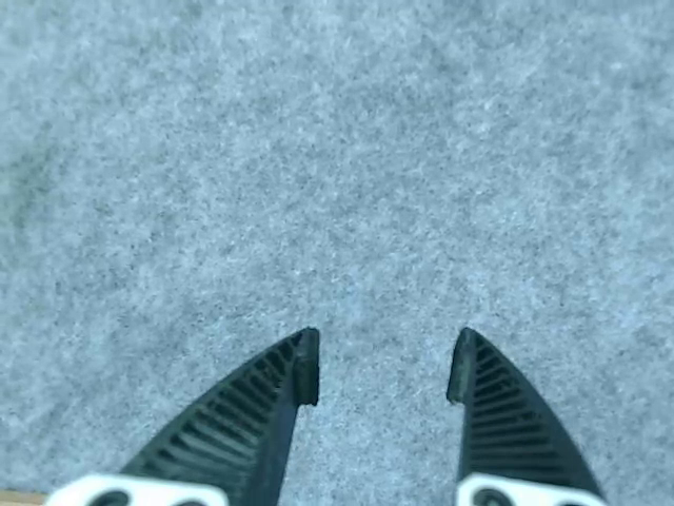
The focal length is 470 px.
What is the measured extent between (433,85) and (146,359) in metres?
0.14

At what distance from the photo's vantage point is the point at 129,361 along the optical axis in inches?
6.83

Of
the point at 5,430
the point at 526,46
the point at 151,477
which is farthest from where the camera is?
the point at 5,430

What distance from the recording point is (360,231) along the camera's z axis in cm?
16.4

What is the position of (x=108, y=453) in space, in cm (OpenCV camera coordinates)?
(-9.1, 7.5, 17.8)

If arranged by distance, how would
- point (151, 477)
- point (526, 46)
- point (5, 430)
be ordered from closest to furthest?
point (151, 477)
point (526, 46)
point (5, 430)

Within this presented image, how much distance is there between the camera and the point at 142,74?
0.530 ft

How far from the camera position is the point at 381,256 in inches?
6.47

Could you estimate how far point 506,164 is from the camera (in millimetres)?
158

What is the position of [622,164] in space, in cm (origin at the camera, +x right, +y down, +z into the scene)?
(8.9, -2.9, 15.6)

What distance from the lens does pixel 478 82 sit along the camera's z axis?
15.5 centimetres

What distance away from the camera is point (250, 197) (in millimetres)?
164

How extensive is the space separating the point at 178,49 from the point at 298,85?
4.2 cm

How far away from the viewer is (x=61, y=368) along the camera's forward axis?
0.575ft

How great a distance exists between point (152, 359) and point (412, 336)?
0.310 ft

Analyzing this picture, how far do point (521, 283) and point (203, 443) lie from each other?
0.12m

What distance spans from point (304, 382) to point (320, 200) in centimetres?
7.0

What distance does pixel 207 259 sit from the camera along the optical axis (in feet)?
0.55

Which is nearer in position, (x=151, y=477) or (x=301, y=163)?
(x=151, y=477)

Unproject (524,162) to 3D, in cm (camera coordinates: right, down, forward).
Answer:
(5.7, -3.0, 15.8)

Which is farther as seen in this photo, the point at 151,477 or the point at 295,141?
the point at 295,141

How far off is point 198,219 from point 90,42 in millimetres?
69

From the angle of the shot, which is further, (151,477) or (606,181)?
(606,181)
